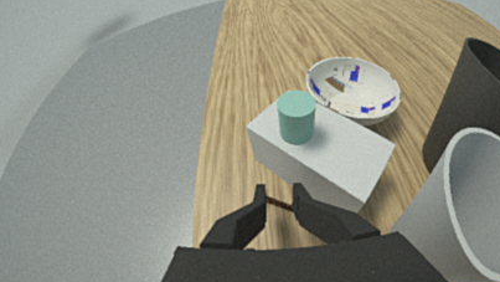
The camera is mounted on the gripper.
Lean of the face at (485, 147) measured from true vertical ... 7°
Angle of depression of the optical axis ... 51°
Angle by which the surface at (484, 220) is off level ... 83°
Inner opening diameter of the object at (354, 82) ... 3.7 inches
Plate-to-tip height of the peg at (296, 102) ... 1.1 inches
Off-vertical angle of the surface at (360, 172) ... 90°
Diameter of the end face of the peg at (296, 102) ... 1.0 inches
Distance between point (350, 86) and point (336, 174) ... 5.8 inches
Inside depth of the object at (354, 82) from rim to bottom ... 1.3 inches
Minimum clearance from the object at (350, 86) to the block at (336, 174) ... 0.4 inches
